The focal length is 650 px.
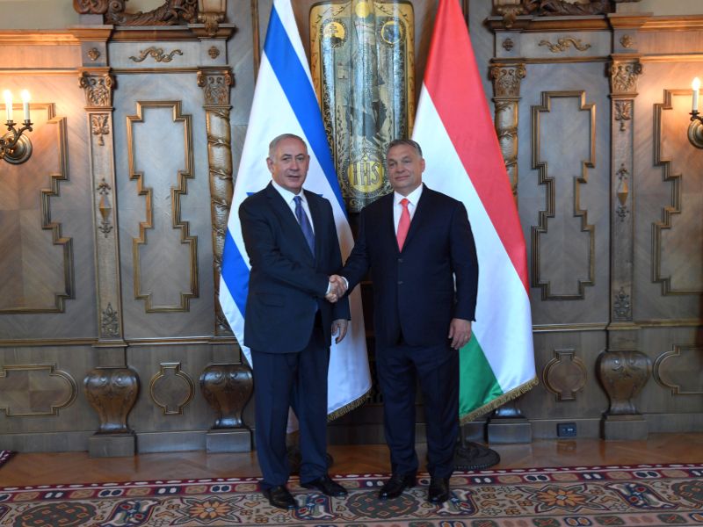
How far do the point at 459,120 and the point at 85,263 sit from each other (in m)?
2.32

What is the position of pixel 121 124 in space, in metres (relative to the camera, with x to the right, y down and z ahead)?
(-1.34, -0.81, 3.77)

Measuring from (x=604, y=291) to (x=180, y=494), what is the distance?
2.66 m

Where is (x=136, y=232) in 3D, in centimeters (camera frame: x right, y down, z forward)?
(-127, -18, 382)

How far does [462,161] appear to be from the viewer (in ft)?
11.1

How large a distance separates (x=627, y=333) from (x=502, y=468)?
120cm

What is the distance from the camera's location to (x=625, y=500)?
2.96 m

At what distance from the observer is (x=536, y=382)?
11.3ft

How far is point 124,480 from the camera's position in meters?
3.38

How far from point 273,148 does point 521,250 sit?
141cm

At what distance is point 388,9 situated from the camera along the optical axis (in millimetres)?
3744

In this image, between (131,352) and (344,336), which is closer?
(344,336)

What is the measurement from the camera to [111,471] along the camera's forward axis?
3549 mm

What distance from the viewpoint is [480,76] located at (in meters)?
3.63

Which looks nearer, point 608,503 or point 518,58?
point 608,503

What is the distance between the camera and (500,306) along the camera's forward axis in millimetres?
3418

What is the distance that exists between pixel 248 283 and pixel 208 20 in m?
1.52

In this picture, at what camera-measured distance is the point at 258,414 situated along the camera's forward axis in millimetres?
2990

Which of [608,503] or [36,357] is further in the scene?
[36,357]

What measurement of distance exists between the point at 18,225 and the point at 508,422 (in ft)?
10.3

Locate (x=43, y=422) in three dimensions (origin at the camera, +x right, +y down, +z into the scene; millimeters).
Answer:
(-1856, 961, 3902)
